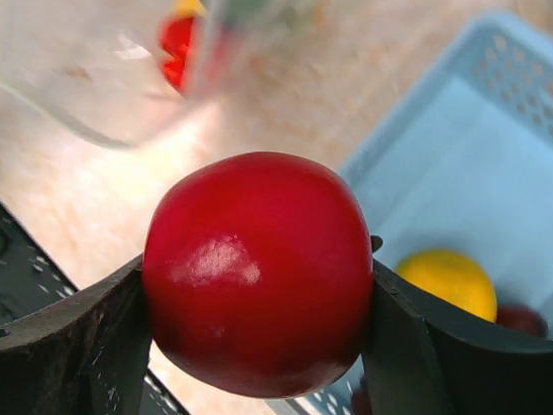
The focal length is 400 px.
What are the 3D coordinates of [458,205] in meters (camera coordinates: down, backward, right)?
(-0.002, -0.330, 0.151)

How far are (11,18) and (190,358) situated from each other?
466mm

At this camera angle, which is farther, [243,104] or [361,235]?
[243,104]

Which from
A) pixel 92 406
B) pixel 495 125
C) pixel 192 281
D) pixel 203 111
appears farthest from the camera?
pixel 203 111

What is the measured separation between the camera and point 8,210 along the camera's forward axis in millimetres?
396

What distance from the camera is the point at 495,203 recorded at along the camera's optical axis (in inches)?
12.82

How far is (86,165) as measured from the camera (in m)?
0.39

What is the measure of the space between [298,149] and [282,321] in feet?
0.88

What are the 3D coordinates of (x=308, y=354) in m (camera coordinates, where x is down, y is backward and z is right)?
(0.038, -0.103, 0.008)

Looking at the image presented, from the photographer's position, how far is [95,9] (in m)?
0.40

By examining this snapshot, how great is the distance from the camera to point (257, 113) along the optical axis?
36.3 centimetres

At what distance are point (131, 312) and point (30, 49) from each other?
422 mm

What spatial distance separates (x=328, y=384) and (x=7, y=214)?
406mm

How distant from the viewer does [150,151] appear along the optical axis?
37.7 cm

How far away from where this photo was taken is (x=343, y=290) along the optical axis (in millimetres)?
104

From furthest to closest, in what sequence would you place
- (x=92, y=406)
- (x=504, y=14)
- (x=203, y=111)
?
(x=203, y=111), (x=504, y=14), (x=92, y=406)

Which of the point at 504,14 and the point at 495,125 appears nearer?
the point at 504,14

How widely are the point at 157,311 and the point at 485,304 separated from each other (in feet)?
0.80

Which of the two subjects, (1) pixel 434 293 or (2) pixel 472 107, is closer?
(1) pixel 434 293

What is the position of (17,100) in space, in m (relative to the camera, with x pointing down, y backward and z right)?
(-0.112, -0.403, -0.271)

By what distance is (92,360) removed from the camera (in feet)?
0.25

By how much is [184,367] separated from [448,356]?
7.4cm

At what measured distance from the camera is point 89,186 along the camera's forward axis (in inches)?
15.13
